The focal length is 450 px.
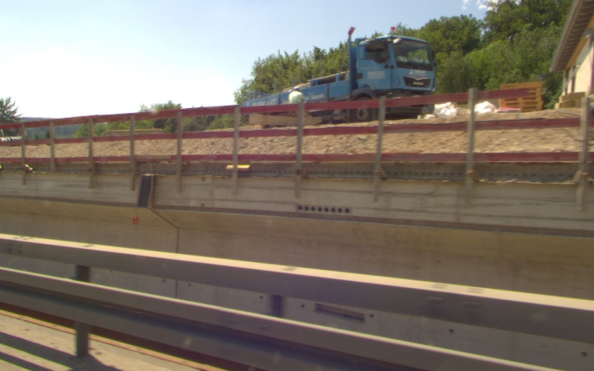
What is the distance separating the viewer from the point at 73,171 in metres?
13.0

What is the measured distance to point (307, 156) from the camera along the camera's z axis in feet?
36.1

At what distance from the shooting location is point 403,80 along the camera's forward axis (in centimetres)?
1484

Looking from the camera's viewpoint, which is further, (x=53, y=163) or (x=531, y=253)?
(x=53, y=163)

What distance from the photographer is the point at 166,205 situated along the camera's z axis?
11.4 meters

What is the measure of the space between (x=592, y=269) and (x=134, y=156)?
33.4 feet

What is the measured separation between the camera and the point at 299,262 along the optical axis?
36.3 ft

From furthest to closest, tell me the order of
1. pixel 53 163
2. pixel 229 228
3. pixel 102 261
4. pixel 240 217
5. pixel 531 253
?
1. pixel 102 261
2. pixel 53 163
3. pixel 229 228
4. pixel 240 217
5. pixel 531 253

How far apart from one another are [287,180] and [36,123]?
29.4 feet

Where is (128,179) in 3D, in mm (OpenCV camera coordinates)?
(-4581, -152, 11977)

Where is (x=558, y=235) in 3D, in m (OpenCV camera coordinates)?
(4.21, 0.78, 7.82)

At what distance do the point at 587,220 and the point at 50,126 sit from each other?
1353cm

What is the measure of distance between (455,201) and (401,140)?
2.27m

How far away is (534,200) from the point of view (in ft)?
26.1

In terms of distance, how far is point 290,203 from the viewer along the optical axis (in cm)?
987

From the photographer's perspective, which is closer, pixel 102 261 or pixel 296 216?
pixel 296 216

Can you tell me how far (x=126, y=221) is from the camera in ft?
43.8

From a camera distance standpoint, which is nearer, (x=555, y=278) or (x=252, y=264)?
(x=555, y=278)

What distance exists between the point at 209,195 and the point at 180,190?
78cm

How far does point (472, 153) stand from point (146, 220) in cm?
864

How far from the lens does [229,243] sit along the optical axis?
11928mm

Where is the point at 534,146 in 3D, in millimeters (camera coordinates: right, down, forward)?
(4238, -668, 8586)

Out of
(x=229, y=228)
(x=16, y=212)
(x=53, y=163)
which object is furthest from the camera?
(x=16, y=212)
